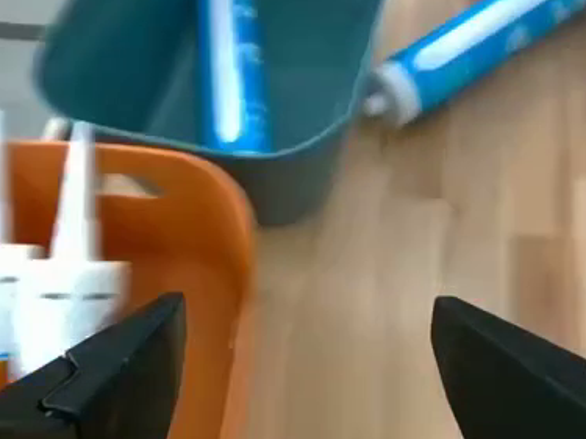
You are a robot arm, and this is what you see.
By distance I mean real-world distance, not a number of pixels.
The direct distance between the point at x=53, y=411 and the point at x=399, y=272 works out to 30.1 centimetres.
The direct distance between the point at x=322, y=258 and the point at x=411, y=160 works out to 10.1 centimetres.
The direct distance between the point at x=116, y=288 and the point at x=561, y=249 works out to 28.0 centimetres.
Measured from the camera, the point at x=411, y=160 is 37.8 centimetres away.
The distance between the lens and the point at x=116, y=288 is 24.4 centimetres.
